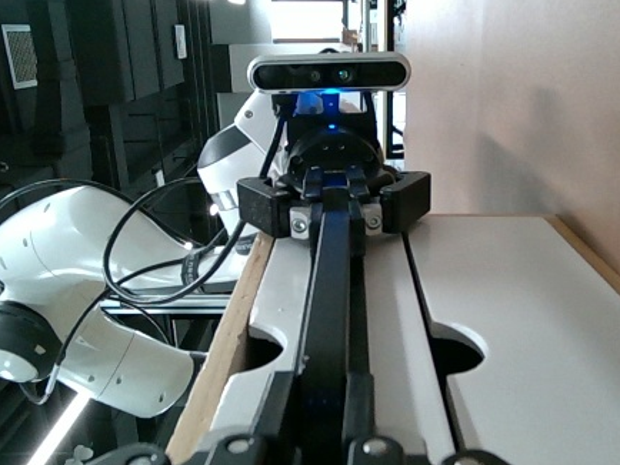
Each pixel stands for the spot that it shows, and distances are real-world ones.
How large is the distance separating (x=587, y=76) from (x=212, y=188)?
1.072ft

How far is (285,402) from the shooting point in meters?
0.144

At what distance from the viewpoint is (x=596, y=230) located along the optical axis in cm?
31.6

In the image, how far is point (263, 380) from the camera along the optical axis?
0.209 m

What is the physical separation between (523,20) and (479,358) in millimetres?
330

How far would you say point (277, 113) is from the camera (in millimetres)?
374

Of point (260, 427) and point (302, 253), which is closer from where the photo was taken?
point (260, 427)

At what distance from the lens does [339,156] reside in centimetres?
34.5

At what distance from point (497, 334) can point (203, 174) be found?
351 mm

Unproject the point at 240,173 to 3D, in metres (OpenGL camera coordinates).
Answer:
(-0.060, 0.052, -0.492)

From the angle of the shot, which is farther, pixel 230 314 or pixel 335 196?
pixel 335 196

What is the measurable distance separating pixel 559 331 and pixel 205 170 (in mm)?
361

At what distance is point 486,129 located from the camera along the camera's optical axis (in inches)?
22.44

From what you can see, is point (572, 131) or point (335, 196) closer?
point (335, 196)

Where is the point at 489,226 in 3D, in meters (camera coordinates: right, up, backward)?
(0.115, 0.004, -0.346)

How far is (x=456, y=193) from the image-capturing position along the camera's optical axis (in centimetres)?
73.2

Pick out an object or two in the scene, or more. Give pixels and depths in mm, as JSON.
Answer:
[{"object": "handle", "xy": [325, 303], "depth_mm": 191}]

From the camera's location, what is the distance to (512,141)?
479 mm
